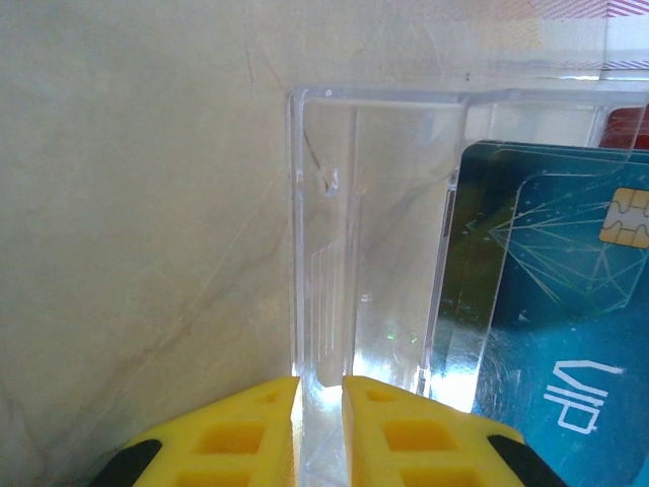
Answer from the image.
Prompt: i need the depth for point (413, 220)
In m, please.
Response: 0.096 metres

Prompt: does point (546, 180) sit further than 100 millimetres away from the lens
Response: no

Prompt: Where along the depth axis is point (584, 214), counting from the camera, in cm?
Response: 7.8 centimetres

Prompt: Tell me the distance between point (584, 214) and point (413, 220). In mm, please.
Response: 35 millimetres

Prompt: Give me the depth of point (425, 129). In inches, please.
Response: 3.6 inches

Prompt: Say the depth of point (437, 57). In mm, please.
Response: 114 millimetres

